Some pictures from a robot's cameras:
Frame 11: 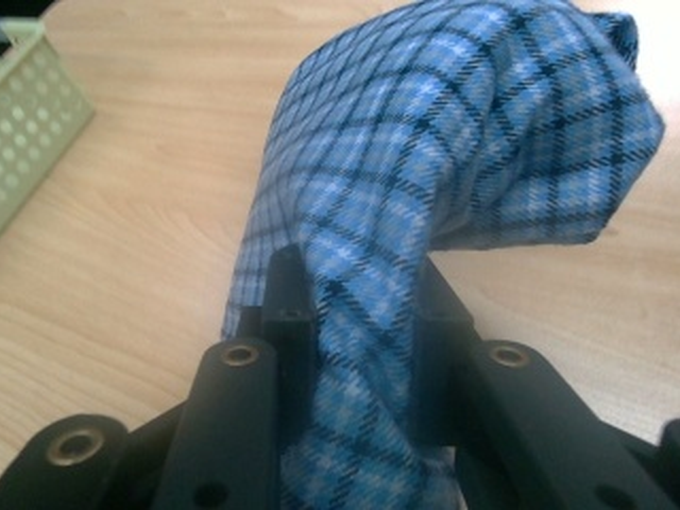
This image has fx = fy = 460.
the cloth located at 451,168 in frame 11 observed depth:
8.3cm
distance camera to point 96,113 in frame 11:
41.7cm
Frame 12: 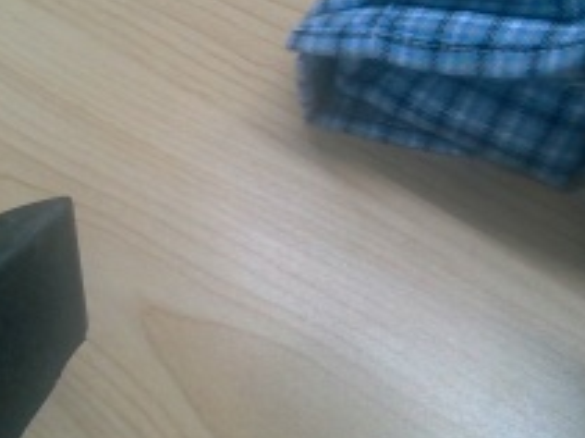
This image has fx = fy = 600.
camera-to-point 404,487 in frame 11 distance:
7.7cm
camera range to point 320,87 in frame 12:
15.3cm
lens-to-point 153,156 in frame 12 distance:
16.5cm
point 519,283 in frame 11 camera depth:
24.6cm
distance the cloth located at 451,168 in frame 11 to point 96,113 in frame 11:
43.2cm
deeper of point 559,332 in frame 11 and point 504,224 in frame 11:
point 559,332 in frame 11
